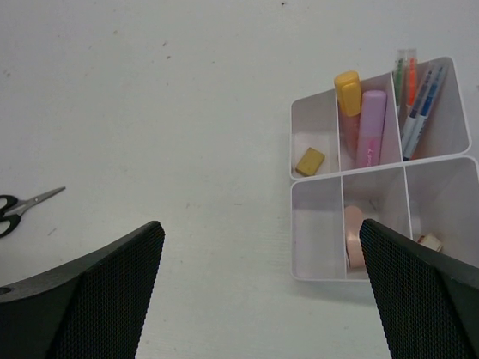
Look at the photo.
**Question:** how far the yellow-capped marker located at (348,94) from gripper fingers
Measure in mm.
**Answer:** roughly 217 millimetres

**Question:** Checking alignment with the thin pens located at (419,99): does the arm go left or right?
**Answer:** right

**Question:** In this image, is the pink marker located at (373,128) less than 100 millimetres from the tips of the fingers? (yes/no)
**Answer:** no

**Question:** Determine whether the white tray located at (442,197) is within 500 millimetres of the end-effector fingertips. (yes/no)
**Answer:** yes

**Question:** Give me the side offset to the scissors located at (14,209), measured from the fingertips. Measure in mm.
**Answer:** left 330 millimetres

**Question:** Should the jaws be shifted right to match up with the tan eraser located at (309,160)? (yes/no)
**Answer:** yes

